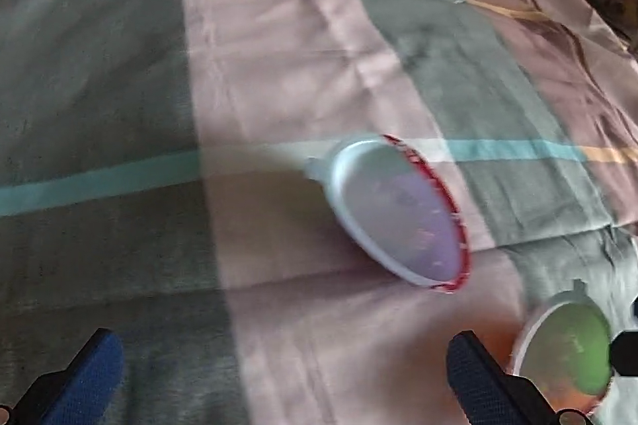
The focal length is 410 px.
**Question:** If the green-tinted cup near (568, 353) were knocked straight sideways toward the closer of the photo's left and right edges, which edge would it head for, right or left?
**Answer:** Right.

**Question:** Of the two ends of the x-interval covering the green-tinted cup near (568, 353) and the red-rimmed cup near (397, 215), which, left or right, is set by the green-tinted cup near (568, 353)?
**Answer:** Right.

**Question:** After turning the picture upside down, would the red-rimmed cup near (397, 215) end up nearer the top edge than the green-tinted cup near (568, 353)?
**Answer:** No.

